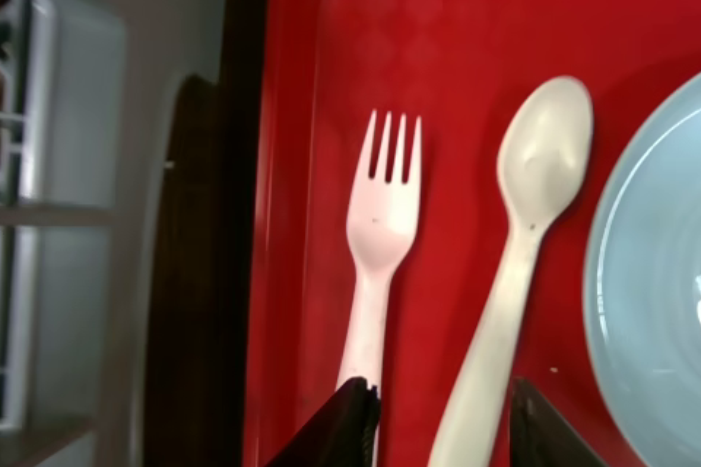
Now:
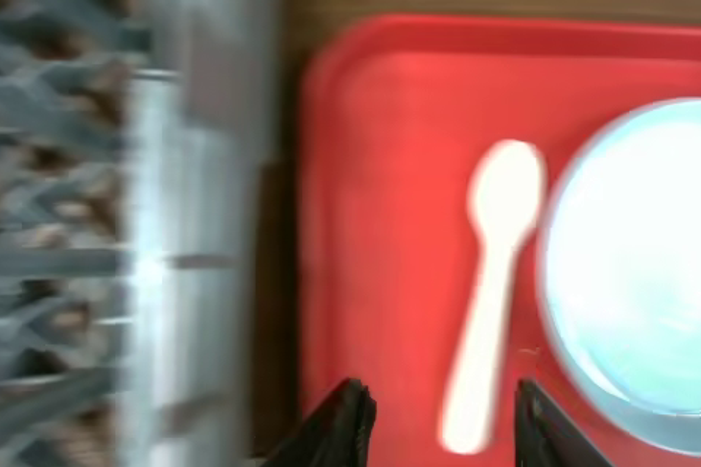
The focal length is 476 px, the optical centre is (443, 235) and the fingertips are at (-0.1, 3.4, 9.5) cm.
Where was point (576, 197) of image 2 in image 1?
[646, 166]
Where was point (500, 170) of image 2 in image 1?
[543, 118]
